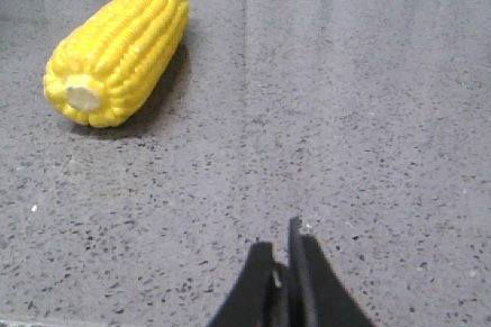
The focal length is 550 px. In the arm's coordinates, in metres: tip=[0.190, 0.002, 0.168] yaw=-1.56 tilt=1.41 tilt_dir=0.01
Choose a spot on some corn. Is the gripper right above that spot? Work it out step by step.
Corn: pixel (105, 70)
Where the gripper would land: below the picture
Gap right in the picture ≈ -0.086 m
Gap up in the picture ≈ 0.162 m
Picture right, in the arm's axes = (cos(yaw), sin(yaw)) = (cos(-1.56), sin(-1.56)) = (0.011, -1.000)
Picture up, in the arm's axes = (-sin(yaw), cos(yaw)) = (1.000, 0.011)
Move = gap right × picture right + gap up × picture up = -0.086 × (0.011, -1.000) + 0.162 × (1.000, 0.011) = (0.161, 0.088) m
Goal = tip + move = (0.190, 0.002) + (0.161, 0.088) = (0.351, 0.090) m
Length of the move = √(0.161² + 0.088²) = 0.183 m
Lined up (within 0.02 m)? 0.183 ≥ 0.02, so no
